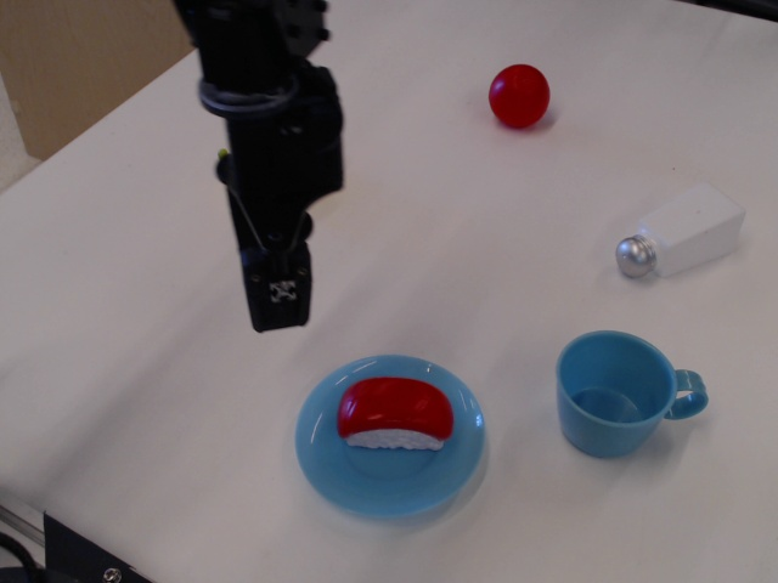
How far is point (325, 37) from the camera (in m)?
0.30
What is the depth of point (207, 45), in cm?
27.8
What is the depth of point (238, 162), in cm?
30.3
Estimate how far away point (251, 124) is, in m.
0.29
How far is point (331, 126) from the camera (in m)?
0.30
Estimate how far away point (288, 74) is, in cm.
29.7
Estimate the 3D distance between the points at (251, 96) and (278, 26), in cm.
3.2
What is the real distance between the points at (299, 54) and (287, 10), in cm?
2.1
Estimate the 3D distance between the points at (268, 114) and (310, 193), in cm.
4.4
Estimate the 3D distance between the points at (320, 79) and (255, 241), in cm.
11.0
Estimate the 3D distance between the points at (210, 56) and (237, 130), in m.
0.03
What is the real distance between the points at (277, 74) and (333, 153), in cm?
4.2
